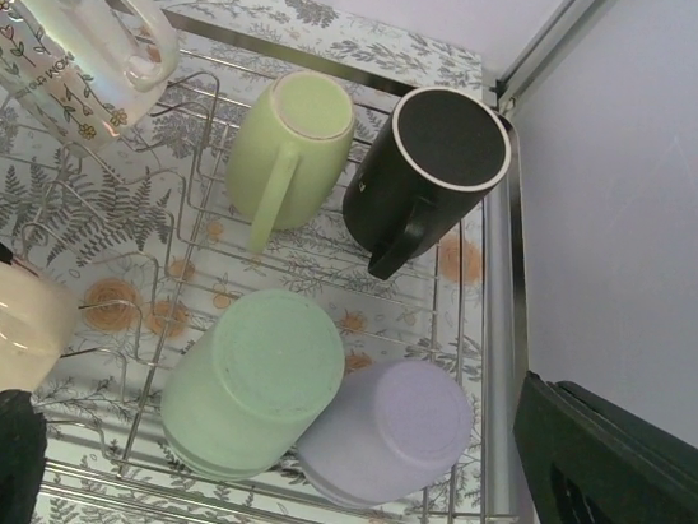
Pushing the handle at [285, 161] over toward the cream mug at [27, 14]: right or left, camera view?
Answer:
left
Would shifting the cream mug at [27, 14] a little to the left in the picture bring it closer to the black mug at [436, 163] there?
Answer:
no
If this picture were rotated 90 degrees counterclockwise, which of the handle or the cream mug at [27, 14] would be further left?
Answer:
the cream mug
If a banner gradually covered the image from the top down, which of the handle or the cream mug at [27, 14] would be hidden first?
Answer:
the cream mug
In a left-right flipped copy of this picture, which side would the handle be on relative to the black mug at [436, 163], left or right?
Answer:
right
